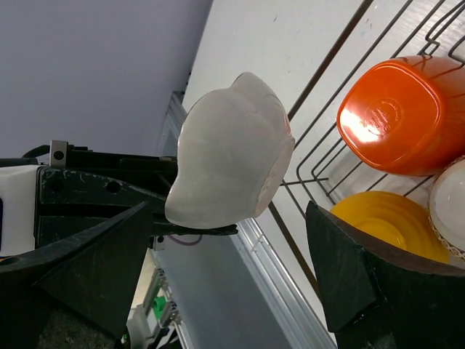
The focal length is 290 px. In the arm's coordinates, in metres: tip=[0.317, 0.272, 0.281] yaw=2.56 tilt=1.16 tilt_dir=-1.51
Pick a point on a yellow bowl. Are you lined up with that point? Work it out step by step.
Yellow bowl: pixel (386, 216)
Spot straight below the gripper: (257, 204)
Gap right in the picture ~ -0.012 m, after correcting for the viewing angle (in raw pixels, the point is right of the landing spot)
Gap up in the picture ~ -0.028 m
Picture right, in the arm's axes = (cos(yaw), sin(yaw)) = (cos(2.56), sin(2.56)) = (-0.836, 0.549)
Picture up, in the arm's axes = (-sin(yaw), cos(yaw)) = (-0.549, -0.836)
Move = gap right * picture right + gap up * picture up = -0.012 * (-0.836, 0.549) + (-0.028) * (-0.549, -0.836) = (0.025, 0.017) m
Target = tip + move = (0.317, 0.272) + (0.025, 0.017) = (0.342, 0.289) m
Distance to move = sqrt(0.025**2 + 0.017**2) = 0.030 m
Lined up (within 0.02 m)? 0.030 >= 0.02, so no
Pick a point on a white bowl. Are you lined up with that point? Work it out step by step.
White bowl: pixel (236, 142)
Spot straight below the gripper: (257, 204)
Gap right in the picture ~ 0.009 m, after correcting for the viewing angle (in raw pixels, the point is left of the landing spot)
Gap up in the picture ~ 0.034 m
Picture right, in the arm's axes = (cos(yaw), sin(yaw)) = (cos(2.56), sin(2.56)) = (-0.836, 0.549)
Picture up, in the arm's axes = (-sin(yaw), cos(yaw)) = (-0.549, -0.836)
Move = gap right * picture right + gap up * picture up = 0.009 * (-0.836, 0.549) + 0.034 * (-0.549, -0.836) = (-0.026, -0.023) m
Target = tip + move = (0.317, 0.272) + (-0.026, -0.023) = (0.291, 0.249) m
Distance to move = sqrt((-0.026)**2 + (-0.023)**2) = 0.035 m
Lined up (within 0.02 m)? 0.035 >= 0.02, so no
